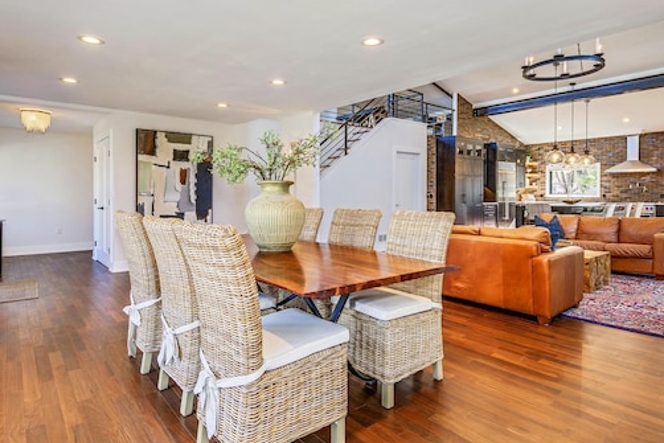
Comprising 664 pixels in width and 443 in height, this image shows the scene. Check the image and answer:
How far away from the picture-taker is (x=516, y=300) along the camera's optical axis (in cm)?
372

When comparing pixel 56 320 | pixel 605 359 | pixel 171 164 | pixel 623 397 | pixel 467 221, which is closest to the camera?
pixel 623 397

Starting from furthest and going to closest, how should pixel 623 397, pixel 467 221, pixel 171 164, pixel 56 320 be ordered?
pixel 467 221 → pixel 171 164 → pixel 56 320 → pixel 623 397

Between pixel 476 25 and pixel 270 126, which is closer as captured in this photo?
pixel 476 25

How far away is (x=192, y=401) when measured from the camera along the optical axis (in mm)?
2220

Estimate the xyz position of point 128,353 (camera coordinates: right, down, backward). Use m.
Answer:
(-1.43, 0.93, -2.93)

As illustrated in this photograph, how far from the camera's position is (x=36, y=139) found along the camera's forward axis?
7.41m

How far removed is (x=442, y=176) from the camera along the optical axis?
28.8 feet

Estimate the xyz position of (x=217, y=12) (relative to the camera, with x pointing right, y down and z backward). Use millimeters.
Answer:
(-744, -1360, -2652)

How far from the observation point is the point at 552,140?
1170 centimetres

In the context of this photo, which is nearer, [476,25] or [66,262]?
[476,25]

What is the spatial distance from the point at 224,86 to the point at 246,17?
192 centimetres

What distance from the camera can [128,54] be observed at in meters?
3.46

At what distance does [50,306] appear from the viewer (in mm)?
4193

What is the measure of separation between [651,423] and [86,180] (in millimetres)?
8748

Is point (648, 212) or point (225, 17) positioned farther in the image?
point (648, 212)

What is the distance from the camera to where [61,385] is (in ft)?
8.20

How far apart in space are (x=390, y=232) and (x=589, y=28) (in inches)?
81.5

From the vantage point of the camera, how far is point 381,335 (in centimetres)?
226

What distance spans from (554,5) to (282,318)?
8.29 ft

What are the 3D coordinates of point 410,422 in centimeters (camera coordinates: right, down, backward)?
(39, 100, -211)

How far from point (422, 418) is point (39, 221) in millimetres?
7978

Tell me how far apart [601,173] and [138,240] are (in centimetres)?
1217
